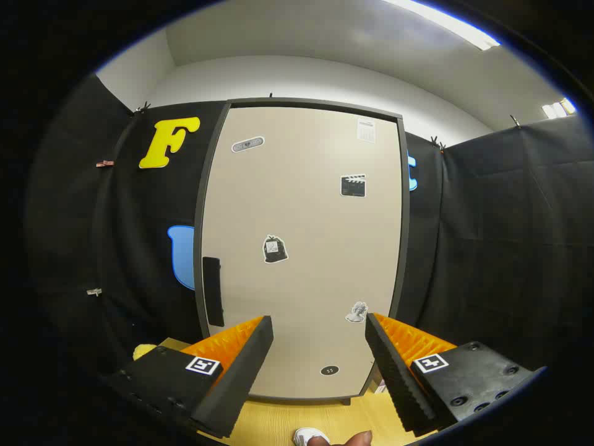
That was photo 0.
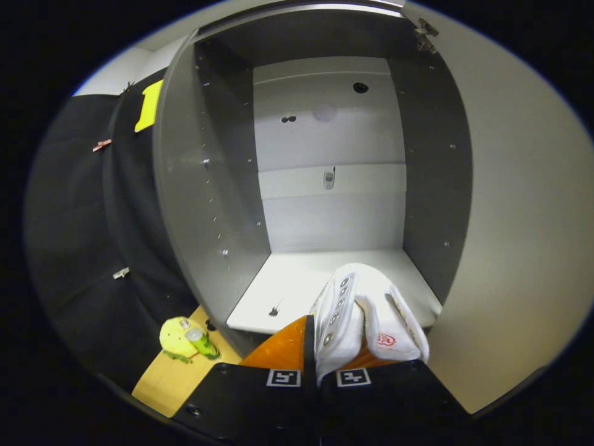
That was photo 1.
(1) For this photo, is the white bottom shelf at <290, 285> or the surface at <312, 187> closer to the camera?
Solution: The white bottom shelf at <290, 285>.
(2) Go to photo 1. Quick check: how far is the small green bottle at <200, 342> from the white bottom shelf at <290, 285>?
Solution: 32.6 centimeters.
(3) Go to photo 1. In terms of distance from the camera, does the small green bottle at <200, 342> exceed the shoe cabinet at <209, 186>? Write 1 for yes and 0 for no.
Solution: 1
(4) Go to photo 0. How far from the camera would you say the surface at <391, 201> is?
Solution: 33.4 centimeters.
